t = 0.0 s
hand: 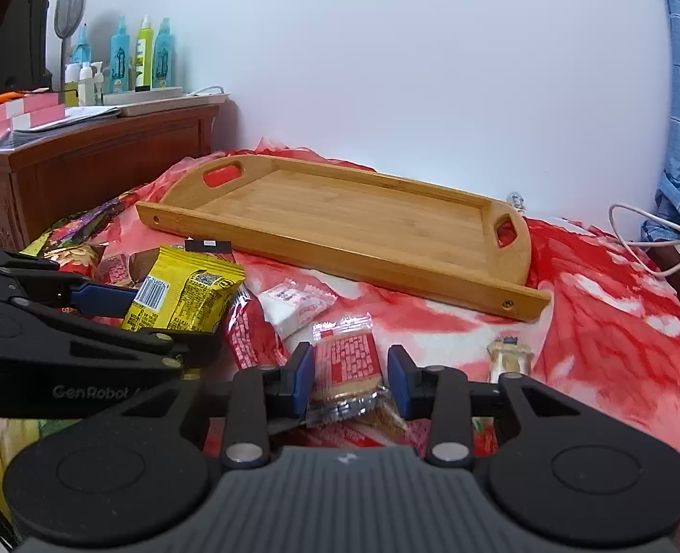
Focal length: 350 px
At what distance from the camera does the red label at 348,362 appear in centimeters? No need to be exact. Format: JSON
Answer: {"value_cm": 18}
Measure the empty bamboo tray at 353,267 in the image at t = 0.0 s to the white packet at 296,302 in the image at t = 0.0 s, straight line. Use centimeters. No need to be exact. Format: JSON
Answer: {"value_cm": 6}
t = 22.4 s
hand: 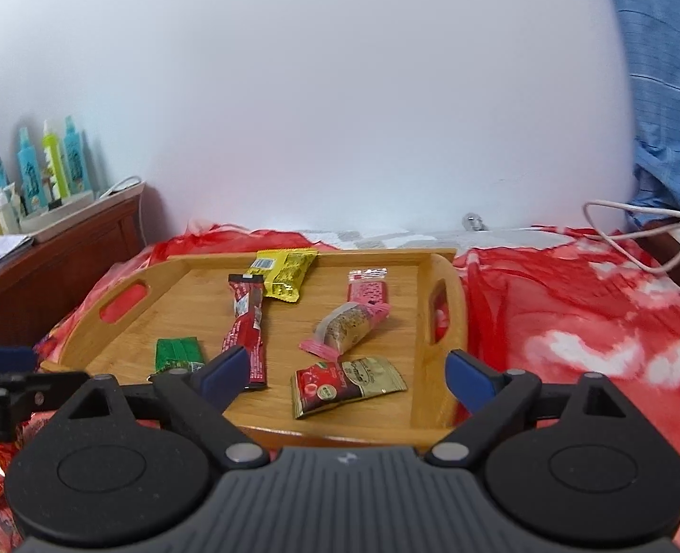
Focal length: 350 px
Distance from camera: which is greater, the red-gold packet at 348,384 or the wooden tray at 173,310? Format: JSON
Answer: {"value": "wooden tray"}
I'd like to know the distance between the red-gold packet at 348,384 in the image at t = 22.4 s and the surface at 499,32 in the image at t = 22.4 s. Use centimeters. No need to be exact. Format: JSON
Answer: {"value_cm": 54}
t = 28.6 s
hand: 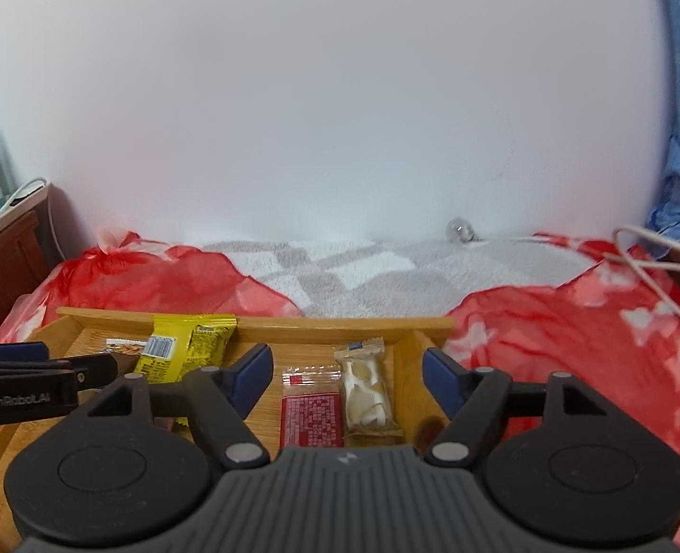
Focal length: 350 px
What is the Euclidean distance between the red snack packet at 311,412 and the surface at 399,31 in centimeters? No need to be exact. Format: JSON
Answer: {"value_cm": 37}
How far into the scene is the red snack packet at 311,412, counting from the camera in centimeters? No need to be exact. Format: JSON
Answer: {"value_cm": 20}
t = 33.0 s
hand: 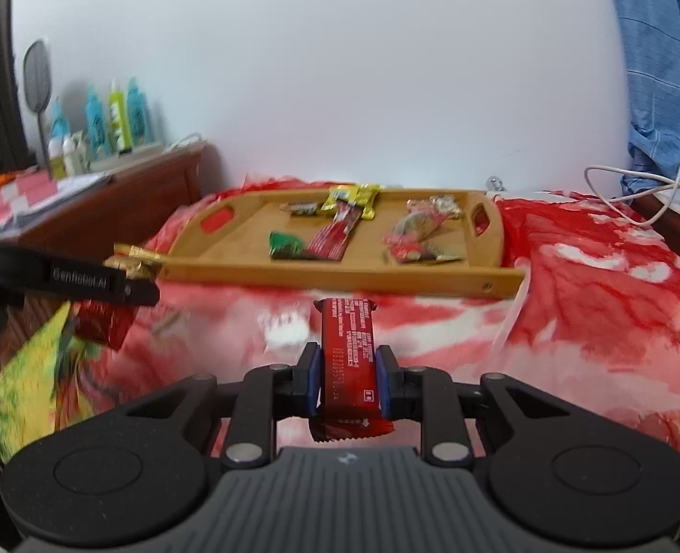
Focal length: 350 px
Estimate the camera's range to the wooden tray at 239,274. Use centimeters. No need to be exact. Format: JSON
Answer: {"value_cm": 33}
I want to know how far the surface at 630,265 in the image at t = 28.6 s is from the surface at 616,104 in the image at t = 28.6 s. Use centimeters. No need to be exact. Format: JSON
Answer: {"value_cm": 20}
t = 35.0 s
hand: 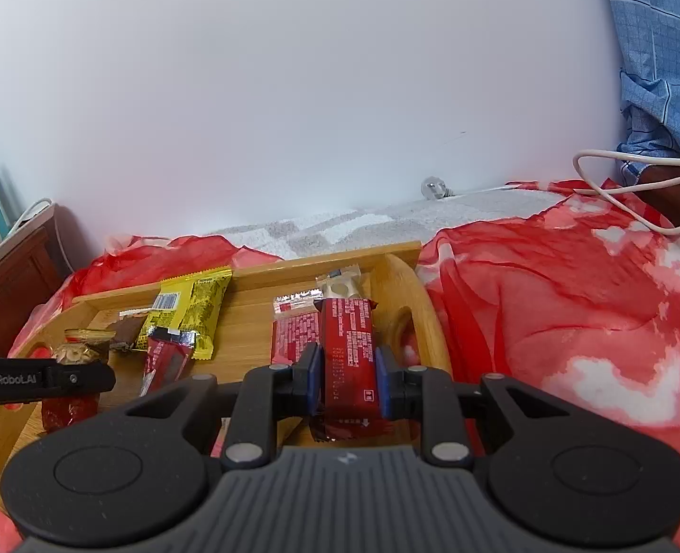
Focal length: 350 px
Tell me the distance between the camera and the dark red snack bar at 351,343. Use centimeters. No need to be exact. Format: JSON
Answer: {"value_cm": 13}
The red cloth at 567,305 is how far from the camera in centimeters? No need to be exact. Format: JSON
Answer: {"value_cm": 21}
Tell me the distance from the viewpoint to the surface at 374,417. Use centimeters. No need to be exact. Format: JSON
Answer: {"value_cm": 12}
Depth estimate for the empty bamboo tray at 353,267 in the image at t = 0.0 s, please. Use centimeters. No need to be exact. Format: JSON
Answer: {"value_cm": 26}
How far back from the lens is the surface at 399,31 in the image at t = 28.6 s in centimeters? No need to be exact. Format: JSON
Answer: {"value_cm": 31}
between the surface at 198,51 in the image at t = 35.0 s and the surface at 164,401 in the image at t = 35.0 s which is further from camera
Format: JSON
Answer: {"value": "surface at 198,51 in the image at t = 35.0 s"}
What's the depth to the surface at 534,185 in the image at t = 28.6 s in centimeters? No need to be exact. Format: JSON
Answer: {"value_cm": 39}
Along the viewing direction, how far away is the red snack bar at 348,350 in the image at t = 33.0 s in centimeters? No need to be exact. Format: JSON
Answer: {"value_cm": 13}
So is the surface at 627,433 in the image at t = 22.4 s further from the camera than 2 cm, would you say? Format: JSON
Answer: {"value": true}
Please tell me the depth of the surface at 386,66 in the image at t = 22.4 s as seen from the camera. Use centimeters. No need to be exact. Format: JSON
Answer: {"value_cm": 49}
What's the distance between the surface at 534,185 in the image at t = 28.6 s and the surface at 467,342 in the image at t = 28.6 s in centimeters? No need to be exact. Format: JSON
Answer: {"value_cm": 27}
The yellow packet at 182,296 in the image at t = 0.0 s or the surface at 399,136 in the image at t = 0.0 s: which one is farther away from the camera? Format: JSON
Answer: {"value": "surface at 399,136 in the image at t = 0.0 s"}
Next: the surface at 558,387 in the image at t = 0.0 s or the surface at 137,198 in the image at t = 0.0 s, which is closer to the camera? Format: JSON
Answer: {"value": "surface at 558,387 in the image at t = 0.0 s"}
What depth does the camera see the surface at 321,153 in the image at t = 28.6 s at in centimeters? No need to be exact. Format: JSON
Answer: {"value_cm": 40}
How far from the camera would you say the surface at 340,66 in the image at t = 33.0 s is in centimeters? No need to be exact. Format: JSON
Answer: {"value_cm": 63}
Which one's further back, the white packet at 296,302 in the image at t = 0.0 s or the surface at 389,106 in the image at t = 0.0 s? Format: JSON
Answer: {"value": "surface at 389,106 in the image at t = 0.0 s"}
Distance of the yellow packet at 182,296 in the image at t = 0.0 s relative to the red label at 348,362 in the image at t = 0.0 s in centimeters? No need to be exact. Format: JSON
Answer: {"value_cm": 10}
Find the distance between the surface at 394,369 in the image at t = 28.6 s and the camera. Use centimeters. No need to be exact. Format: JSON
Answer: {"value_cm": 23}
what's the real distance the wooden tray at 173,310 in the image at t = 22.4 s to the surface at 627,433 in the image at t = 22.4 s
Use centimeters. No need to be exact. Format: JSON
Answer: {"value_cm": 39}
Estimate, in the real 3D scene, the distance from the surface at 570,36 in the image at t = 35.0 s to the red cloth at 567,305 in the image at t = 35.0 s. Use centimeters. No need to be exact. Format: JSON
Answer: {"value_cm": 39}
